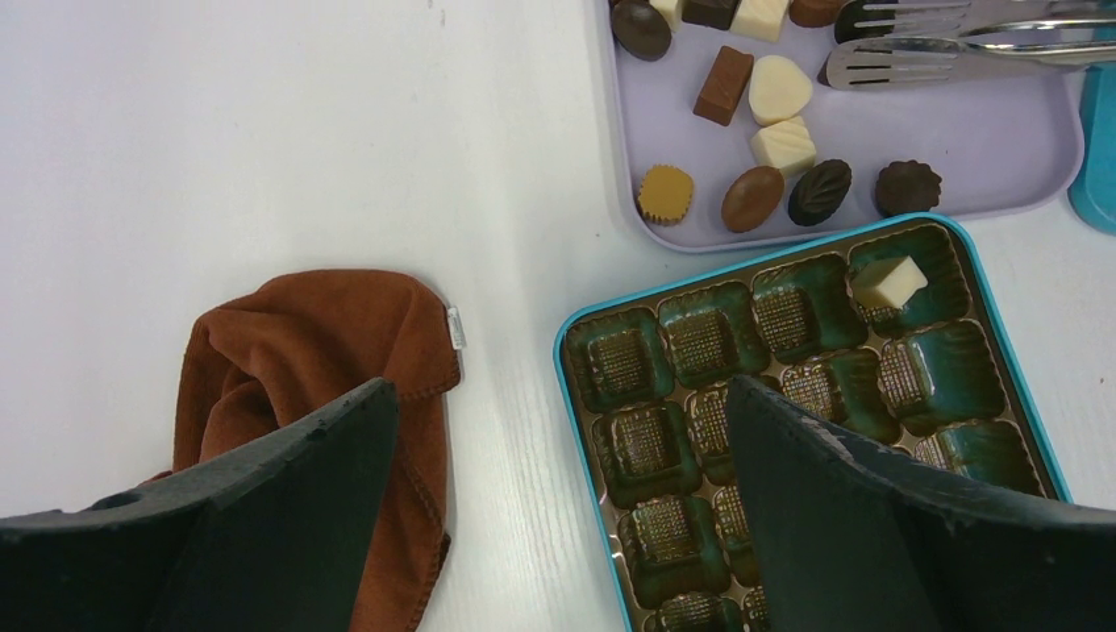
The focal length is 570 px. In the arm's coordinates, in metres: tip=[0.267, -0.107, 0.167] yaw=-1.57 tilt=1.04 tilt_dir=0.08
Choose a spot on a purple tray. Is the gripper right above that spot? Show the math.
Purple tray: pixel (994, 131)
Where the gripper would land: (600, 396)
Gap right in the image ≈ 0.202 m
Gap up in the image ≈ 0.131 m
Image right, in the arm's axes = (cos(yaw), sin(yaw)) = (cos(-1.57), sin(-1.57)) = (0.001, -1.000)
Image up, in the arm's axes = (-sin(yaw), cos(yaw)) = (1.000, 0.001)
Move = gap right × image right + gap up × image up = 0.202 × (0.001, -1.000) + 0.131 × (1.000, 0.001) = (0.131, -0.202) m
New position = tip + move = (0.267, -0.107) + (0.131, -0.202) = (0.398, -0.309) m
Length of the move = √(0.131² + (-0.202)²) = 0.241 m
Lined up (within 0.02 m)? 0.241 ≥ 0.02, so no
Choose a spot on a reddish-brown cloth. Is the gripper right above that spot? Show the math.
Reddish-brown cloth: pixel (334, 328)
Where the gripper would land: (600, 396)
Gap right in the image ≈ -0.149 m
Gap up in the image ≈ 0.040 m
Image right, in the arm's axes = (cos(yaw), sin(yaw)) = (cos(-1.57), sin(-1.57)) = (0.001, -1.000)
Image up, in the arm's axes = (-sin(yaw), cos(yaw)) = (1.000, 0.001)
Move = gap right × image right + gap up × image up = -0.149 × (0.001, -1.000) + 0.040 × (1.000, 0.001) = (0.040, 0.149) m
New position = tip + move = (0.267, -0.107) + (0.040, 0.149) = (0.307, 0.042) m
Length of the move = √(0.040² + 0.149²) = 0.154 m
Lined up (within 0.02 m)? 0.154 ≥ 0.02, so no
